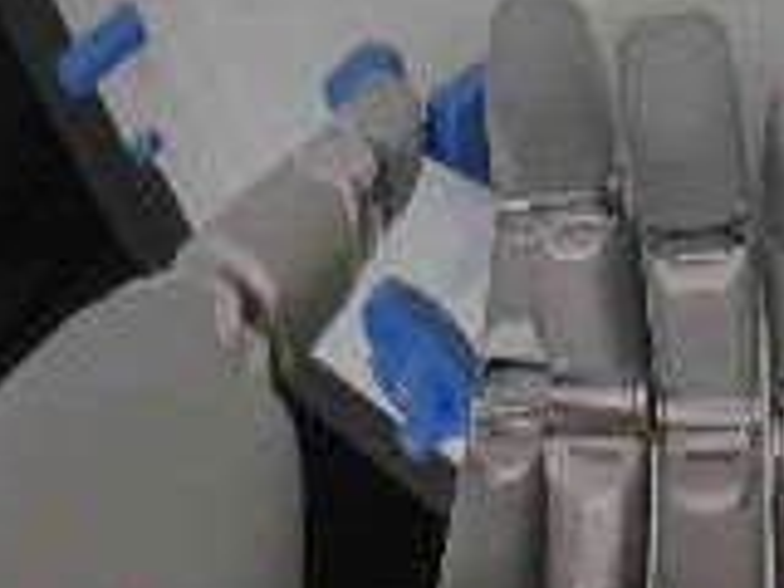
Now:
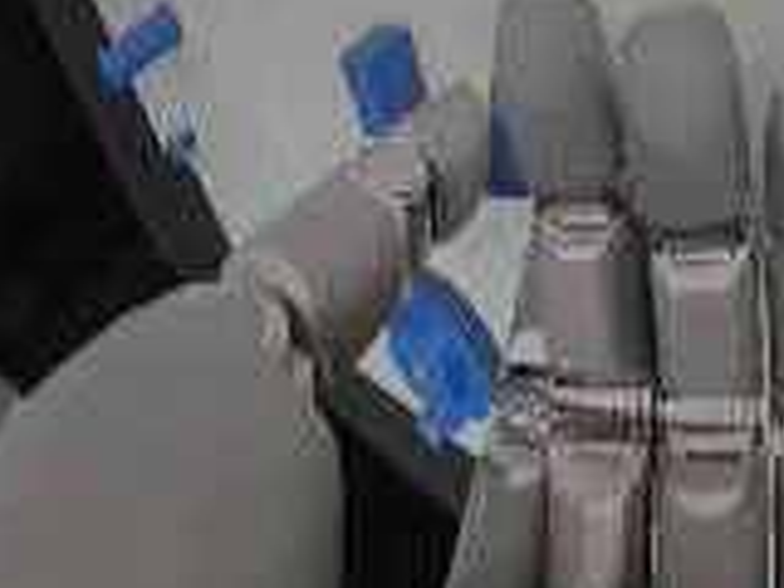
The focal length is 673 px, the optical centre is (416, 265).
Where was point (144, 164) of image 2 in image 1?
[110, 168]
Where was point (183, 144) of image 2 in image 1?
[149, 146]
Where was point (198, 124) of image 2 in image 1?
[165, 127]
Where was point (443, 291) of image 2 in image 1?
[428, 311]
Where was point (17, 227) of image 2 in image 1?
out of view
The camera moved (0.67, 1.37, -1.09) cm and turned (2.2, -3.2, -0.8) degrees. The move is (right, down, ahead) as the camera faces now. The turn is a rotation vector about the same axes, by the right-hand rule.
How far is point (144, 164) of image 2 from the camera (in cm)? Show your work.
In image 1: (110, 168)
Lens distortion: too large to triangulate
Depth: about 52.7 cm
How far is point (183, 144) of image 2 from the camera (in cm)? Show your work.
In image 1: (149, 146)
Lens distortion: too large to triangulate
Depth: about 32.4 cm
